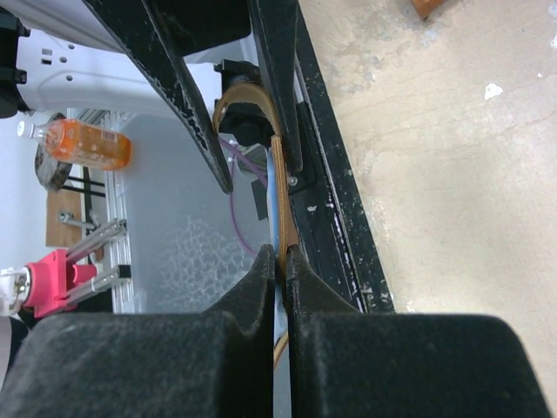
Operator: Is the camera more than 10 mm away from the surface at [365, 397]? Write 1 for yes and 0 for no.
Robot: 1
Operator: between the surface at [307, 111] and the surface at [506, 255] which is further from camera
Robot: The surface at [307, 111]
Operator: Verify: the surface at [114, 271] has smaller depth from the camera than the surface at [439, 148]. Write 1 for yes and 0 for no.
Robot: 0
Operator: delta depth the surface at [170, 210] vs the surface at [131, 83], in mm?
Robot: About 328 mm
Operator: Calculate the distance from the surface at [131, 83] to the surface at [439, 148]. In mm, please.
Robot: About 349 mm
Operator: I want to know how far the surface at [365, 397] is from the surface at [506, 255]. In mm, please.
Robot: About 381 mm
